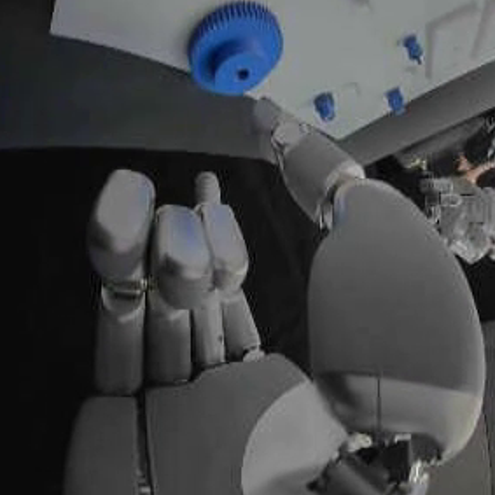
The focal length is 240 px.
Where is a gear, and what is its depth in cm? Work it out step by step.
Pixel: (238, 46)
Endpoints: (234, 2), (234, 93)
Size in pixels = 93 - 2 = 91 px
True size ~ 4.9 cm
Distance from the camera = focal length * true size / size in pixels = 240 * 4.9 / 91 = 12.9 cm
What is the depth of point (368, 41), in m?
0.166
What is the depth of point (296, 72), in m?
0.187
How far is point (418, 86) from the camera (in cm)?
26.9
